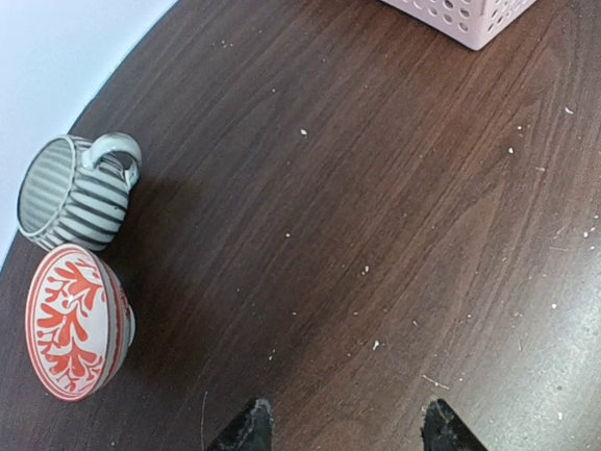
the striped grey mug above/below tool axis (wrist cam):
35mm up
TCP to the striped grey mug along tool axis:
132mm
fingers to the red-and-white patterned bowl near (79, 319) forward along the gripper's pointing direction:
120mm
L/R of the striped grey mug w.r.t. gripper:
left
